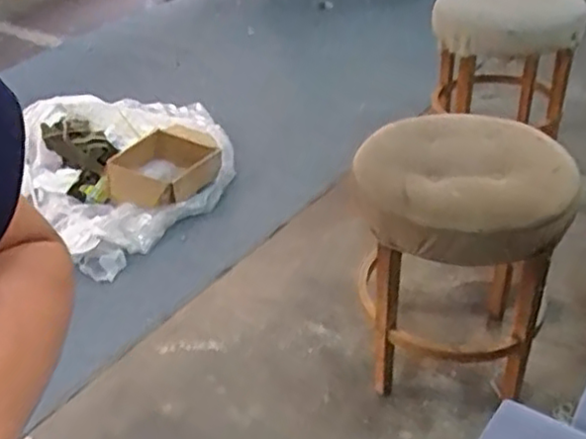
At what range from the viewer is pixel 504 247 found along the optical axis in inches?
51.10

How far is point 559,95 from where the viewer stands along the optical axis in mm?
2324

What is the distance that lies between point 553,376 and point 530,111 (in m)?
1.110

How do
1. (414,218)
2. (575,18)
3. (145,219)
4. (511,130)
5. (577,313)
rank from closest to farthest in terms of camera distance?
(414,218), (511,130), (577,313), (575,18), (145,219)

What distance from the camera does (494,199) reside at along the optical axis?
1.342 m

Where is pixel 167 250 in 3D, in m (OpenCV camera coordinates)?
(-0.420, 0.105, 2.303)

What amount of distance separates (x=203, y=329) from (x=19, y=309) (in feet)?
5.312

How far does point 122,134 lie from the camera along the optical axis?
101.00 inches

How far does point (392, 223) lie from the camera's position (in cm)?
134.2

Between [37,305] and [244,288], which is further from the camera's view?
[244,288]

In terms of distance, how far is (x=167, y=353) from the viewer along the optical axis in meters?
1.893

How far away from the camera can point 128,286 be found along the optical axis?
220.0cm

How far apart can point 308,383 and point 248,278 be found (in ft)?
1.322

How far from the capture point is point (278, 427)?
1.709 metres

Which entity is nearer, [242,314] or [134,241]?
[242,314]

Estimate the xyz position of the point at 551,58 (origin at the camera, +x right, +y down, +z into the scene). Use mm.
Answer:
(820, -511, 2241)

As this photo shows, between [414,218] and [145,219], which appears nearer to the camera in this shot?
[414,218]

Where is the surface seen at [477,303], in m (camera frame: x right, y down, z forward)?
(0.511, 0.232, 1.949)

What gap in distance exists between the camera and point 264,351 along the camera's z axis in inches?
71.91

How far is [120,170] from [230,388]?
912mm

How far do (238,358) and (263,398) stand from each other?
132mm

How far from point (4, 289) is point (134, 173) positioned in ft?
6.845

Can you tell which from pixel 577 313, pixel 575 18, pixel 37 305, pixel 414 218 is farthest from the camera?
pixel 575 18
